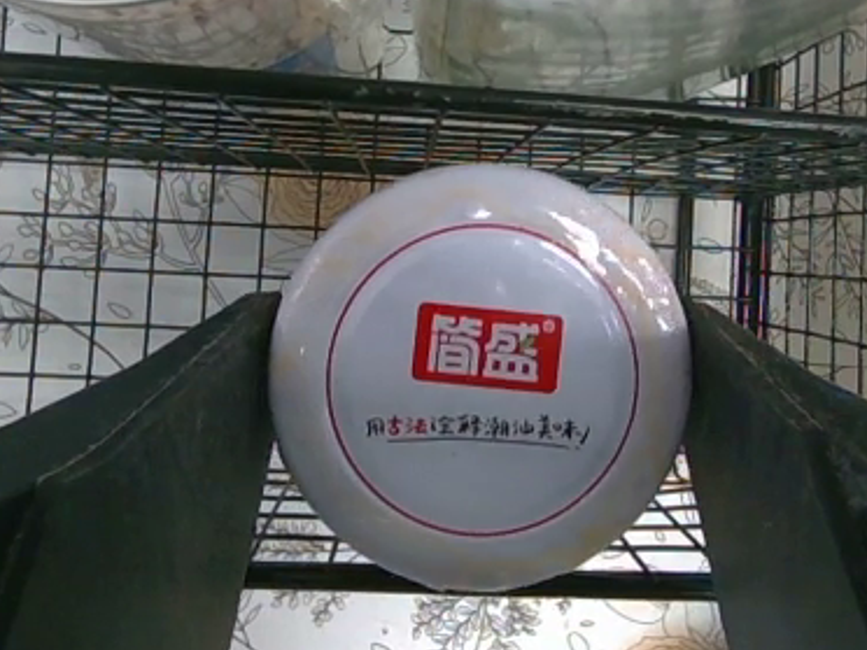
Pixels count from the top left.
**What would you say the width of the white-lidded jar @ (483, 364) is? No need to be exact.**
6 cm.

**Tell me how far into the scene the white-lidded jar @ (483, 364) sits, measured from the camera. No need to be exact.**
12 cm.

